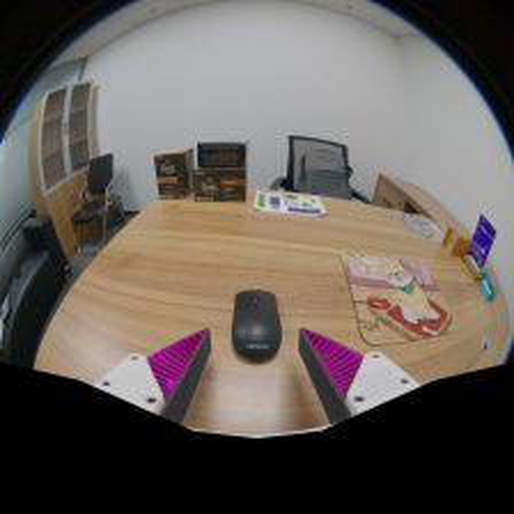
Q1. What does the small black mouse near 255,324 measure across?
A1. About 5.4 cm

